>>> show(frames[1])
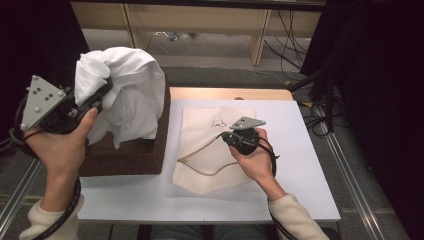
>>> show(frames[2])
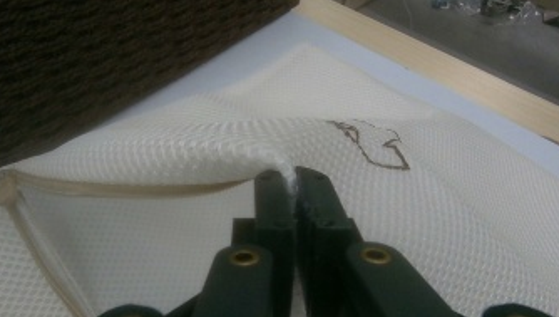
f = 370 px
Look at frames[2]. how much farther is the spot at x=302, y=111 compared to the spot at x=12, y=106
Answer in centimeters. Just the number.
8.7
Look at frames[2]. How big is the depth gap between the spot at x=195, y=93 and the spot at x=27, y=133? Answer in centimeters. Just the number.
8.4
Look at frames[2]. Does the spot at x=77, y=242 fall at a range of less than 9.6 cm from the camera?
nope
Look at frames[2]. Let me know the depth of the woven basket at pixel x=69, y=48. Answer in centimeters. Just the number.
23.5
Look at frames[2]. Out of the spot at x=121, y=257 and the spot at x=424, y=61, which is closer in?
spot at x=121, y=257
